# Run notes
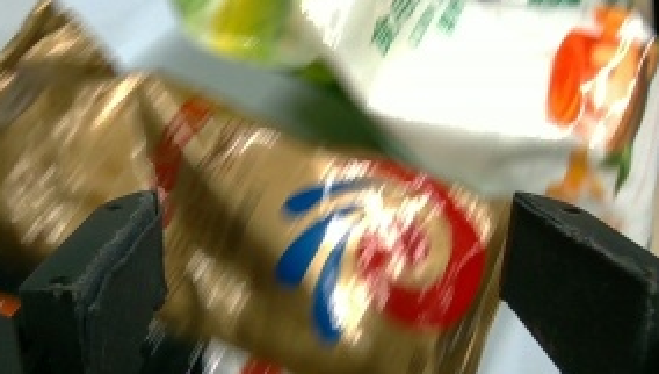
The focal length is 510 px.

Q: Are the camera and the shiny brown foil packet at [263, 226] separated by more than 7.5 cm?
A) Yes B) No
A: A
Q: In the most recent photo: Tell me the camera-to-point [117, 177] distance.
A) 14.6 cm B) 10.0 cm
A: A
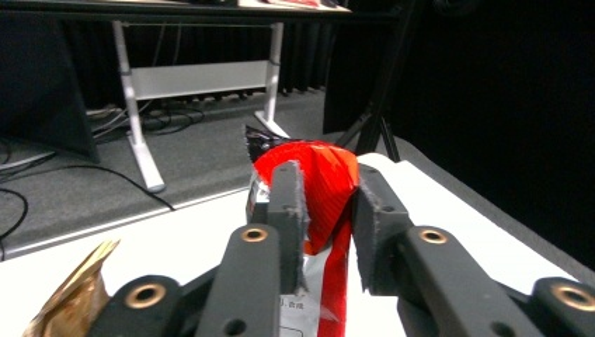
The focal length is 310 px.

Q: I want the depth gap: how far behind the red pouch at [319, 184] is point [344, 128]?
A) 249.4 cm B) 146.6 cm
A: B
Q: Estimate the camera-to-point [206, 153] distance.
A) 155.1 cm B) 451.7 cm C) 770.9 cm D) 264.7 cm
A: A
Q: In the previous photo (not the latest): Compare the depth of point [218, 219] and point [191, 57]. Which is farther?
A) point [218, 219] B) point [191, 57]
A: B
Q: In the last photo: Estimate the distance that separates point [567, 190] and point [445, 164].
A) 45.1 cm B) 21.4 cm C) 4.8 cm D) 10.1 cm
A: A
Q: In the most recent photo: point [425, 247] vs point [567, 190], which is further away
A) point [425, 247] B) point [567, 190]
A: B
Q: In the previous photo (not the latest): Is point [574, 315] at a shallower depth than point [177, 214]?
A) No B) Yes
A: B
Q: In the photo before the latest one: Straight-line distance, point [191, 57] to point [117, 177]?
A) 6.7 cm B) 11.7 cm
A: B
